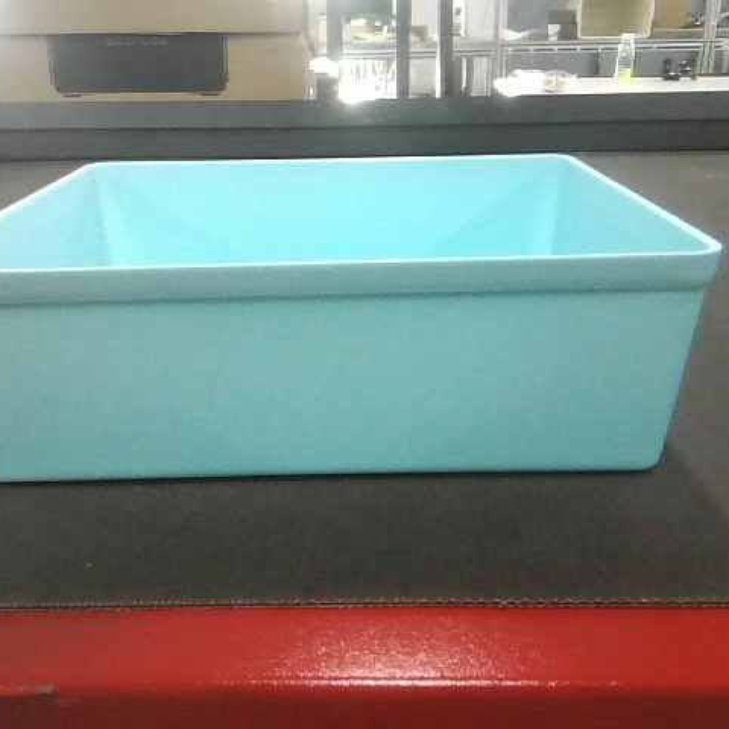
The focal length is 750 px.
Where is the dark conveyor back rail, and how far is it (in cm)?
(667, 122), 105.0 cm
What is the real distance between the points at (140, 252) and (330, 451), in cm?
26.7
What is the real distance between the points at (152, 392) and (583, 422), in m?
0.180
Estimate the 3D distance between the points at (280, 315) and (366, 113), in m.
0.827
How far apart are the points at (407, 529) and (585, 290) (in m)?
0.116
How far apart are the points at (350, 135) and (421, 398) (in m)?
0.836
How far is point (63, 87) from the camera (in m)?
1.076
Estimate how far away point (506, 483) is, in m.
0.323
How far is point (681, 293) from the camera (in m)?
0.288
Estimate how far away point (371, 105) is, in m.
1.049
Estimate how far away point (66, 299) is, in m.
0.290
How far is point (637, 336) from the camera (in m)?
0.297
